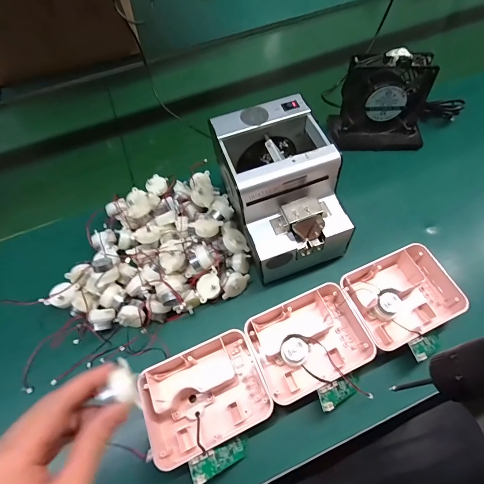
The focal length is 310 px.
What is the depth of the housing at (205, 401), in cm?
34.7
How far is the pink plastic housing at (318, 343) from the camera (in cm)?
37.1
